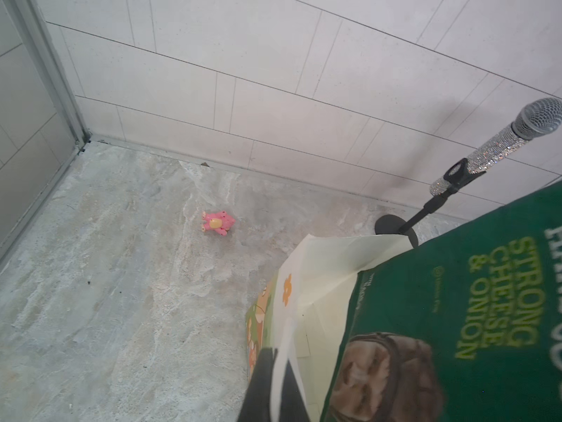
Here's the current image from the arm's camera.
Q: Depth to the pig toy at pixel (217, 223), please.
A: About 458 mm from the camera.
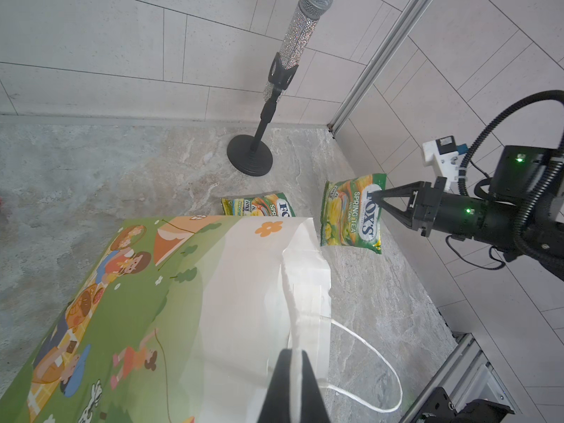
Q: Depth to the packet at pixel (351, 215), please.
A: About 450 mm from the camera.
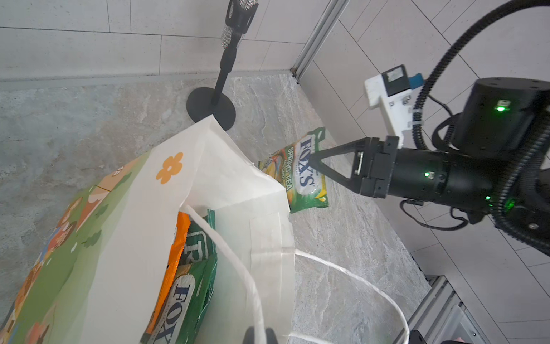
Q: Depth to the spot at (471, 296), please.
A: About 639 mm from the camera.
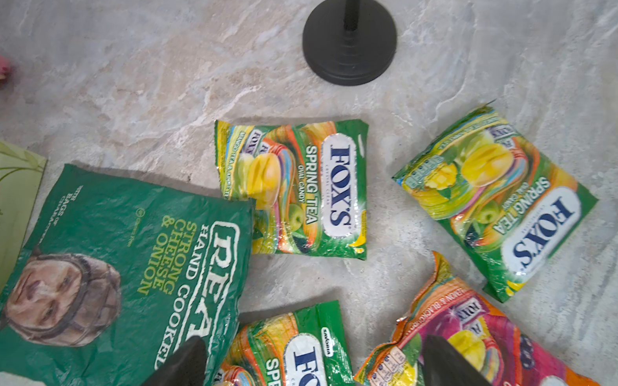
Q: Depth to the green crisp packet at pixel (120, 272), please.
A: About 260 mm from the camera.
